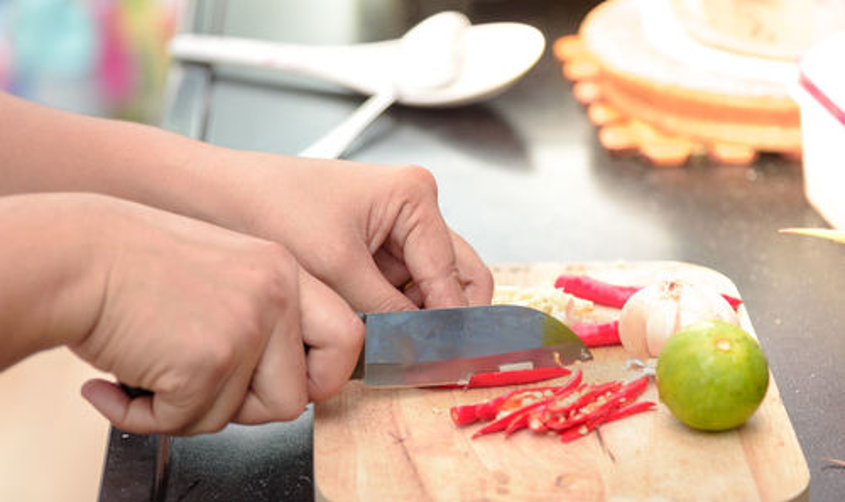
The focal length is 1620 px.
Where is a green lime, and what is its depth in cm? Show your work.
Location: (712, 376)
Opposite edges: (658, 360), (764, 391)
Size in the image = √((764 − 658)² + (391 − 360)²) = 110 px
True size ≈ 4.6 cm
Distance from the camera = focal length × true size ÷ size in the image = 1620 × 4.6 ÷ 110 = 67.7 cm
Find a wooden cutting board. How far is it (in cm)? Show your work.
Location: (541, 462)
Opposite edges: (315, 445), (791, 428)
Size in the image = √((791 − 315)² + (445 − 428)²) = 476 px
True size ≈ 19.9 cm
Distance from the camera = focal length × true size ÷ size in the image = 1620 × 19.9 ÷ 476 = 67.7 cm
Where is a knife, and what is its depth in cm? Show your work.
Location: (441, 352)
Opposite edges: (161, 436), (560, 321)
Size in the image = √((560 − 161)² + (436 − 321)²) = 415 px
True size ≈ 18.4 cm
Distance from the camera = focal length × true size ÷ size in the image = 1620 × 18.4 ÷ 415 = 71.8 cm
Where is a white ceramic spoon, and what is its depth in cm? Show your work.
Location: (377, 70)
Opposite edges: (174, 56), (536, 60)
Size in the image = √((536 − 174)² + (60 − 56)²) = 362 px
True size ≈ 23.0 cm
Distance from the camera = focal length × true size ÷ size in the image = 1620 × 23.0 ÷ 362 = 102.9 cm
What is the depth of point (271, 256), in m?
0.660
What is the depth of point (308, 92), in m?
1.058
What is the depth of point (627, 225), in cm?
90.0
